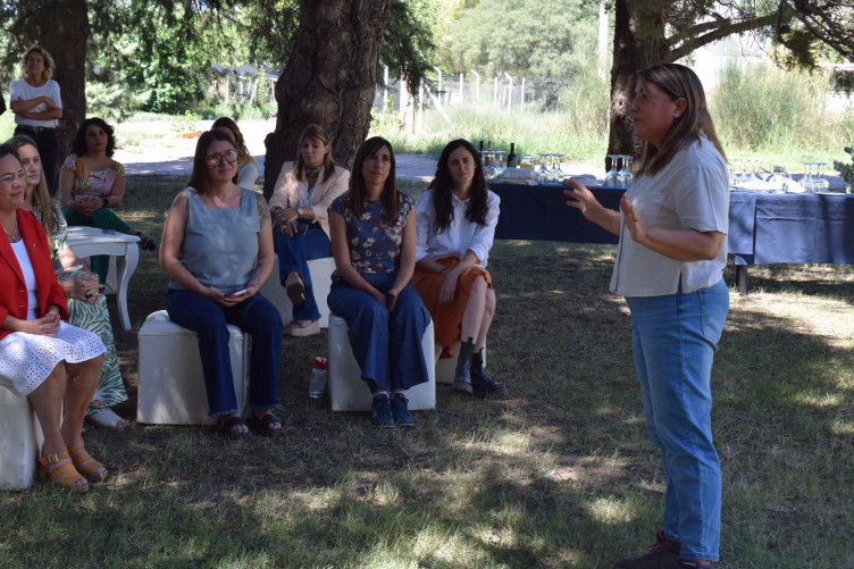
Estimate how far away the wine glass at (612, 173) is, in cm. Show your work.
Edges: (612, 154), (611, 187)
Physical size ≈ 26.1 cm
Size in the image = sqrt((612 - 611)^2 + (187 - 154)^2) = 33 px
Focal length ≈ 980 px
Depth = focal length * physical size / size in the image = 980 * 26.1 / 33 = 775.1 cm
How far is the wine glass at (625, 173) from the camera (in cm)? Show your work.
Edges: (626, 154), (626, 188)
Physical size ≈ 26.9 cm
Size in the image = 188 - 154 = 34 px
Depth = focal length * physical size / size in the image = 980 * 26.9 / 34 = 775.4 cm
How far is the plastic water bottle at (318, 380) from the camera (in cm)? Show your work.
Edges: (322, 356), (315, 399)
Physical size ≈ 21.6 cm
Size in the image = sqrt((322 - 315)^2 + (399 - 356)^2) = 44 px
Depth = focal length * physical size / size in the image = 980 * 21.6 / 44 = 481.1 cm
